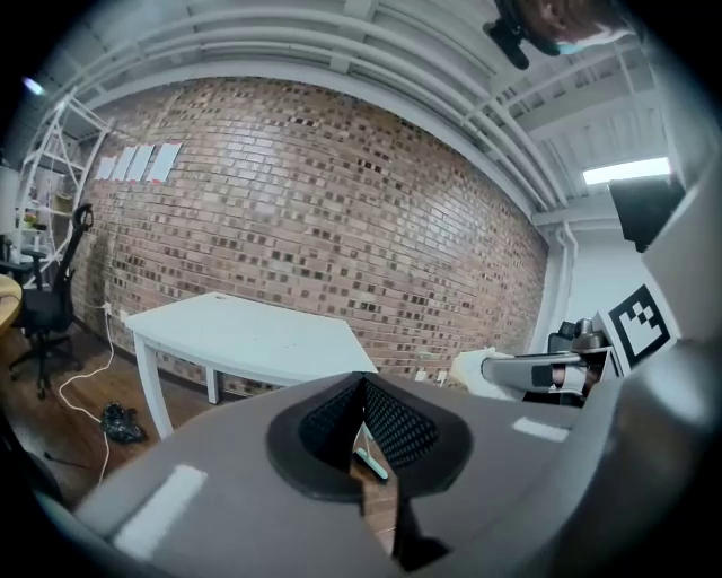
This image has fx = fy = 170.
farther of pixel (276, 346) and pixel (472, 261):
pixel (472, 261)
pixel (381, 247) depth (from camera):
1.06 metres
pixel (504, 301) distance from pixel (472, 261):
0.74 metres
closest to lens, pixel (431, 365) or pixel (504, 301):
pixel (431, 365)
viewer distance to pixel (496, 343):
1.54 metres
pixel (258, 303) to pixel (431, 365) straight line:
1.34 metres
